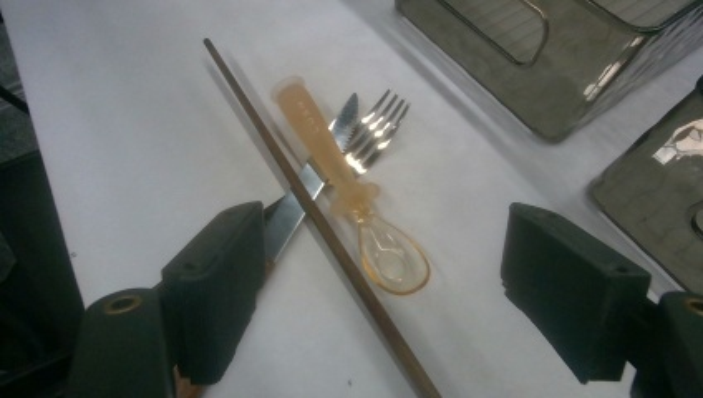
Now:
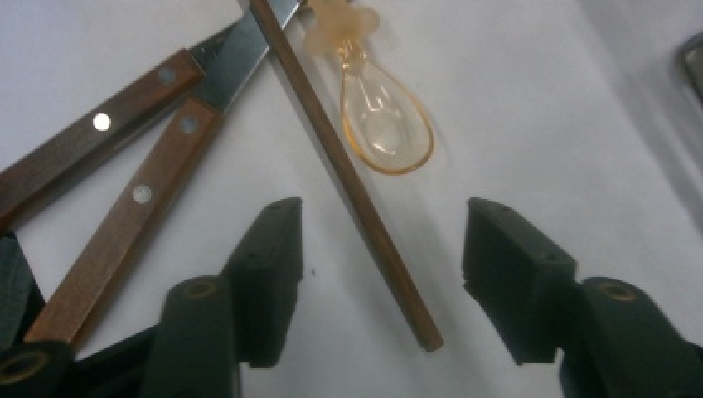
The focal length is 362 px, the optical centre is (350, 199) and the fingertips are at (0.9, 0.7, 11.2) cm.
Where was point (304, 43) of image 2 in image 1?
[329, 209]
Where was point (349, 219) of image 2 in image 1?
[374, 335]
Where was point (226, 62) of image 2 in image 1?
[275, 226]
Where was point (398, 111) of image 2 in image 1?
[401, 249]
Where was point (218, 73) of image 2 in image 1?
[270, 234]
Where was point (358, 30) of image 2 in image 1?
[366, 197]
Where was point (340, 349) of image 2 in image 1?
out of view
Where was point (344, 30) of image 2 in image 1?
[356, 198]
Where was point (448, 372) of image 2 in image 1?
out of view
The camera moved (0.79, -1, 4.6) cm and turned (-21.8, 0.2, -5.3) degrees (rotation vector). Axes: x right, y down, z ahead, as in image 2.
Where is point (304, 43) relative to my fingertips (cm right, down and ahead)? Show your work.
Same point in image 1: (329, 209)
Lens distortion: small
Corrected for the turn = (329, 209) rotated by (21.8, -0.2, 5.3) degrees = (332, 64)
Shift in x = 332 - 304 = 28 px
Pixels from centre = 332 - 350 = -18 px
Depth = (focal length · move right - pixels from centre · move ahead) / shift = (362 · 0.79 - (-18) · 4.6) / 28 = (285.98 - (-82.8)) / 28 = 368.78 / 28 = 13.2 cm
Right of the camera = (x - centre x) · depth / focal length = (304 - 350) · 13.2 / 362 = -1.7 cm
Down from the camera = (y - centre y) · depth / focal length = (43 - 199) · 13.2 / 362 = -5.7 cm
Offset = (right, down, depth) - fingertips = (-1.7, -5.7, 13.2) - (0.9, 0.7, 11.2) = (-2.6, -6.4, 2.0) cm
Between the fingers? no
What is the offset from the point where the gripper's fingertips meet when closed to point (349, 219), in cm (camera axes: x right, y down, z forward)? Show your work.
Same point in image 1: (374, 335)
Lens distortion: small
Corrected for the turn = (374, 335) rotated by (21.8, -0.2, 5.3) degrees = (366, 193)
Shift in y = 193 - 219 = -26 px
Pixels from centre = 193 - 199 = -6 px
Depth = (focal length · move down - pixels from centre · move ahead) / shift = (362 · (-1) - (-6) · 4.6) / (-26) = (-362 - (-27.6)) / (-26) = -334.4 / (-26) = 12.9 cm
Right of the camera = (x - centre x) · depth / focal length = (349 - 350) · 12.9 / 362 = 0.0 cm
Down from the camera = (y - centre y) · depth / focal length = (219 - 199) · 12.9 / 362 = 0.7 cm
Offset = (right, down, depth) - fingertips = (0.0, 0.7, 12.9) - (0.9, 0.7, 11.2) = (-0.9, 0.0, 1.7) cm
Between the fingers? maybe
